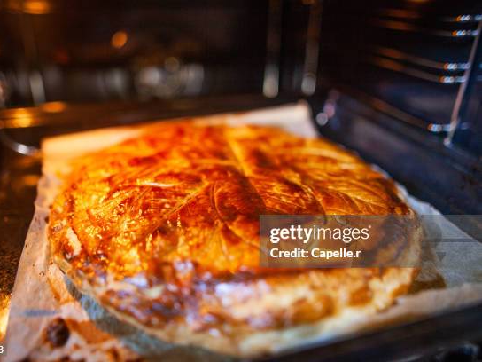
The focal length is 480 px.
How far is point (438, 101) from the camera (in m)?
0.450
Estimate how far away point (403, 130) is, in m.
0.483
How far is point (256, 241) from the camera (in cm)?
34.6
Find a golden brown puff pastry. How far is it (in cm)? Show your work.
Pixel: (207, 234)
Endpoints: (50, 218), (415, 242)
Apparent size = √((415 − 50)² + (242 − 218)²) = 366 px
Physical size ≈ 27.5 cm
Depth = focal length × physical size ÷ apparent size = 480 × 27.5 ÷ 366 = 36.1 cm
